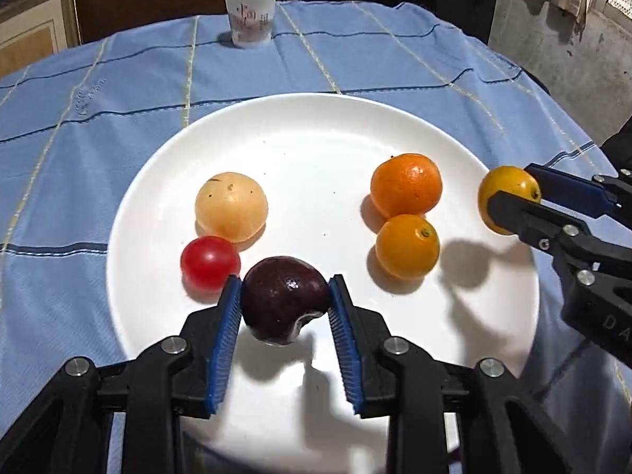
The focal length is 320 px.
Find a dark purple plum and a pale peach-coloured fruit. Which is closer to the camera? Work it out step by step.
Dark purple plum: at (283, 298), depth: about 10.6 cm
Pale peach-coloured fruit: at (232, 207), depth: about 17.6 cm
Depths: 10.6 < 17.6
Closer to the camera: dark purple plum
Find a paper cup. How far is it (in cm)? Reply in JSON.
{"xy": [250, 14], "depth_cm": 35.6}
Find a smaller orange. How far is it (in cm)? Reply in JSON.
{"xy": [407, 246], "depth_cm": 15.7}
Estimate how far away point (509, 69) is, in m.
0.392
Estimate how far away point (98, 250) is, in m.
0.195
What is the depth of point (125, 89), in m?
0.329
